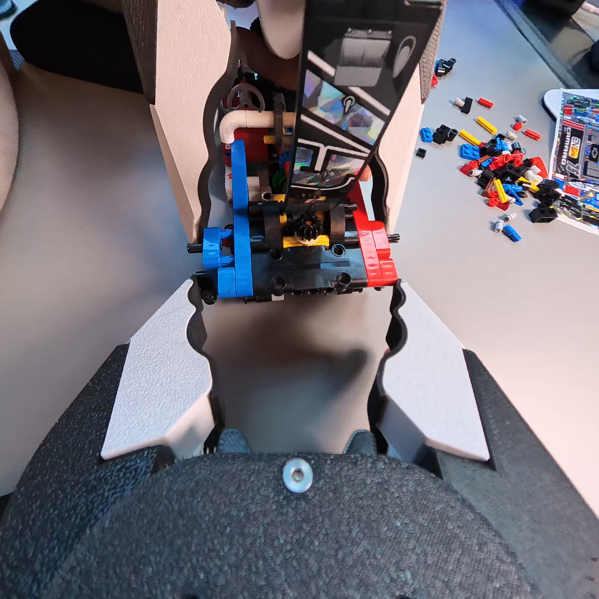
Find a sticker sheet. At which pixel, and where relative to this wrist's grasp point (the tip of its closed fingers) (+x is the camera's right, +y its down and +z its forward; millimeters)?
(577, 162), offset (272, -120, 93)

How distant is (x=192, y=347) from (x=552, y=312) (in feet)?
0.792

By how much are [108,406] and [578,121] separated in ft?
1.498

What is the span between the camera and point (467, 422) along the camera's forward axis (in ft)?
0.207

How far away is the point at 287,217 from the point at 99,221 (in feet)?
0.462

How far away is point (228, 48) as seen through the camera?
92 mm

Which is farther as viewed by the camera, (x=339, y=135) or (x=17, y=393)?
(x=17, y=393)

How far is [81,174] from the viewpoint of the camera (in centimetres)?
18.8

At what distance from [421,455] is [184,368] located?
69 millimetres

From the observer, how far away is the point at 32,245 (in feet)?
0.537

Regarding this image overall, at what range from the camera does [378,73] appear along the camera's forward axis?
67 mm

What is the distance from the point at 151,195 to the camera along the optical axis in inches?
7.38

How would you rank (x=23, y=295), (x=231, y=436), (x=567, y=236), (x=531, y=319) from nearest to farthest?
1. (x=231, y=436)
2. (x=23, y=295)
3. (x=531, y=319)
4. (x=567, y=236)

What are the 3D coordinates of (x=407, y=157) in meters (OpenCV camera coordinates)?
(0.052, -0.068, 0.120)

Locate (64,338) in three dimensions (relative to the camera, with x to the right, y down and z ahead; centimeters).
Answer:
(-13.5, 2.2, 14.5)

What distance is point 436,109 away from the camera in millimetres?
262

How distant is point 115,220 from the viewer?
0.177 metres

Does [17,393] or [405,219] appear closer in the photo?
[17,393]
